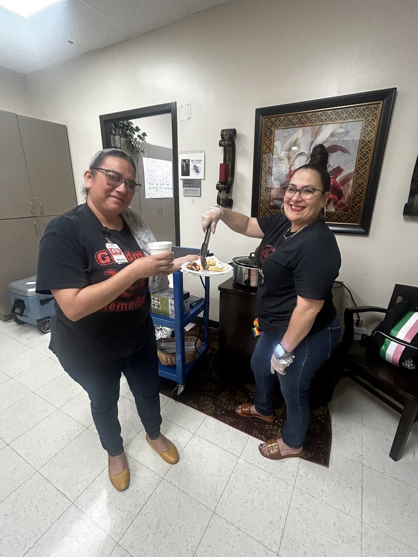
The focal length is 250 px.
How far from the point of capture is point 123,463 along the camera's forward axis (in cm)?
132

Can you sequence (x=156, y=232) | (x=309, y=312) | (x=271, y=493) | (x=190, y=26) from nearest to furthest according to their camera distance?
(x=309, y=312) < (x=271, y=493) < (x=190, y=26) < (x=156, y=232)

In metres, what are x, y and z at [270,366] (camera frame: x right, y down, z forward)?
(0.34, 0.48, 1.37)

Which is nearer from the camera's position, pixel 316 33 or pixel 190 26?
pixel 316 33

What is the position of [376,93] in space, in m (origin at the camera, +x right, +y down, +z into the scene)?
(1.04, -1.14, 1.55)

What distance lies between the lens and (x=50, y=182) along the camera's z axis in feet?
9.73

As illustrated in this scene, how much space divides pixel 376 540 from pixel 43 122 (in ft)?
13.8

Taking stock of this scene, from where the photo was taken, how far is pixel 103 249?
94cm

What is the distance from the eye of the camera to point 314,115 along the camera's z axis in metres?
1.75

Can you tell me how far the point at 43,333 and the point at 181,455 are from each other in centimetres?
208

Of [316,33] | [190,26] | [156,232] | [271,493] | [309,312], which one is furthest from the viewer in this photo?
[156,232]

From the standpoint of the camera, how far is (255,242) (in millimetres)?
2242

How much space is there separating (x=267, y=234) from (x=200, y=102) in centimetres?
154

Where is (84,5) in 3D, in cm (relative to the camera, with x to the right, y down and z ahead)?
(-92, -201, 185)

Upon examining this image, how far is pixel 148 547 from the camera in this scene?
1.06 m

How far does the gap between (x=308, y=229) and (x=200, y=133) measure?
5.40 feet

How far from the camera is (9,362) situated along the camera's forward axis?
2.20m

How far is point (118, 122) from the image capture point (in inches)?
108

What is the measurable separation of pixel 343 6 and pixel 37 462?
10.6ft

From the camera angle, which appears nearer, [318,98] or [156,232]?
[318,98]

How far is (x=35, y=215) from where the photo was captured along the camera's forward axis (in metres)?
2.90

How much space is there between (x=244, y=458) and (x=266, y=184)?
74.7 inches
